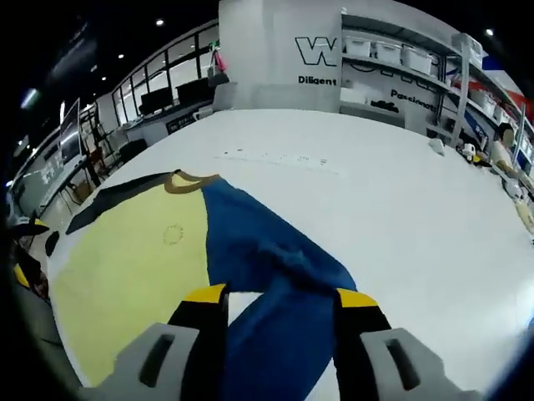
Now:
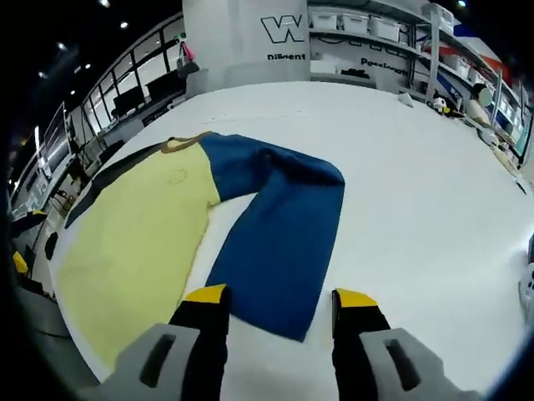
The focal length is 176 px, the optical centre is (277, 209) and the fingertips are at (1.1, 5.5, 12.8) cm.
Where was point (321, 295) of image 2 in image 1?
out of view
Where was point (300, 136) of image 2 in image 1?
[319, 205]
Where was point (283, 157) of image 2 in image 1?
[288, 264]
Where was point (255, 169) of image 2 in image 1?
[255, 265]
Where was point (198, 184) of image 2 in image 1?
[191, 258]
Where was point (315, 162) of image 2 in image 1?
[327, 270]
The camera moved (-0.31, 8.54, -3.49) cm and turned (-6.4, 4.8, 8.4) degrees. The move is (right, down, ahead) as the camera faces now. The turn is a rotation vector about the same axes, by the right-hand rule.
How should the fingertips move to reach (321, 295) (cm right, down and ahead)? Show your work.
Match in image 1: out of view, so can't triangulate
Estimated depth ≈ 11.9 cm
Right of the camera ≈ 3.3 cm
Down from the camera ≈ 6.6 cm
From the fingertips = (right, down, depth) - fingertips = (3.3, 6.6, 11.9) - (1.1, 5.5, 12.8) = (2.2, 1.1, -0.9) cm
Would closing now pinch that exact spot? maybe
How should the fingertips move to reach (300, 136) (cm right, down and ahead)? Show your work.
Match in image 1: (319, 205)
Lens distortion: too large to triangulate
Estimated depth ≈ 28.2 cm
Right of the camera ≈ 4.0 cm
Down from the camera ≈ -12.4 cm
From the fingertips = (right, down, depth) - fingertips = (4.0, -12.4, 28.2) - (1.1, 5.5, 12.8) = (2.9, -17.9, 15.4) cm
Would closing now pinch that exact spot? no
